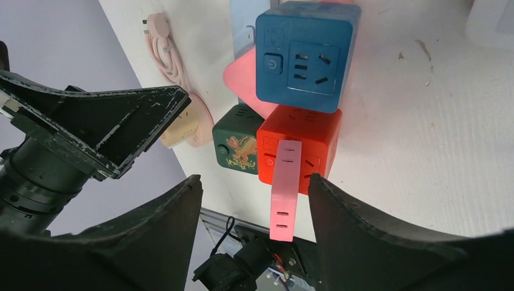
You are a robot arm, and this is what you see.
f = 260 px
Q: Quick sanity check: is the flat pink plug closer than 1.2 cm to the end effector tips? Answer yes or no.
A: no
